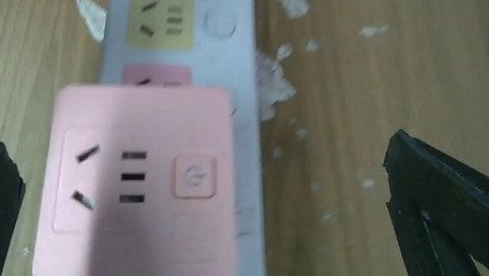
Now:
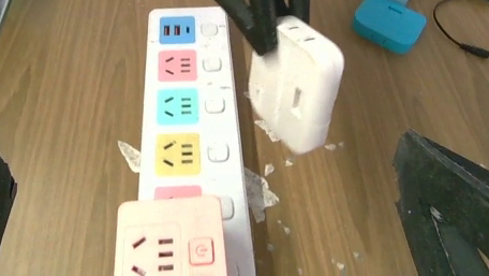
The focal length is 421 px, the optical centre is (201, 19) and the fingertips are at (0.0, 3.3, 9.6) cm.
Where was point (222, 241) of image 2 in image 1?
[231, 163]
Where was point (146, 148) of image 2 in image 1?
[116, 8]
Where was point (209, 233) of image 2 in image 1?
[210, 149]
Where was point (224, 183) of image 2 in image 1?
[226, 65]
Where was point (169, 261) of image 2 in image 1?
[137, 189]
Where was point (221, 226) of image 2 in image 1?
[230, 138]
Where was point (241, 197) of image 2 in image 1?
[250, 86]
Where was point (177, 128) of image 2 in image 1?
out of view
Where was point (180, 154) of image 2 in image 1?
[165, 20]
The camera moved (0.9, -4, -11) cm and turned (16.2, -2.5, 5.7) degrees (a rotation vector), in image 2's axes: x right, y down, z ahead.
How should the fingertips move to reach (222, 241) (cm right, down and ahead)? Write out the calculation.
Same point in image 1: (231, 163)
Lens distortion: small
Corrected for the turn = (231, 163) rotated by (-16.2, 2.5, -5.7) degrees = (279, 310)
Shift in y = 310 − 241 = 69 px
Pixels from centre = 310 − 19 = 291 px
Depth = (focal length × move down − pixels from centre × move ahead) / shift = (421 × (-4) − 291 × (-11)) / 69 = (-1684 − (-3201)) / 69 = 1517 / 69 = 22.0 cm
Right of the camera = (x − centre x) × depth / focal length = (222 − 201) × 22.0 / 421 = 1.1 cm
Down from the camera = (y − centre y) × depth / focal length = (241 − 19) × 22.0 / 421 = 11.6 cm
Offset = (right, down, depth) − fingertips = (1.1, 11.6, 22.0) − (0.0, 3.3, 9.6) = (1.1, 8.3, 12.4) cm
Would the fingertips close on that exact spot? no
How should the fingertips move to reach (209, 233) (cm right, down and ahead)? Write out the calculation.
Same point in image 1: (210, 149)
Lens distortion: small
Corrected for the turn = (210, 149) rotated by (-16.2, 2.5, -5.7) degrees = (252, 294)
Shift in y = 294 − 233 = 61 px
Pixels from centre = 294 − 19 = 275 px
Depth = (focal length × move down − pixels from centre × move ahead) / shift = (421 × (-4) − 275 × (-11)) / 61 = (-1684 − (-3025)) / 61 = 1341 / 61 = 22.0 cm
Right of the camera = (x − centre x) × depth / focal length = (209 − 201) × 22.0 / 421 = 0.4 cm
Down from the camera = (y − centre y) × depth / focal length = (233 − 19) × 22.0 / 421 = 11.2 cm
Offset = (right, down, depth) − fingertips = (0.4, 11.2, 22.0) − (0.0, 3.3, 9.6) = (0.4, 7.9, 12.4) cm
Would the fingertips close on that exact spot? no
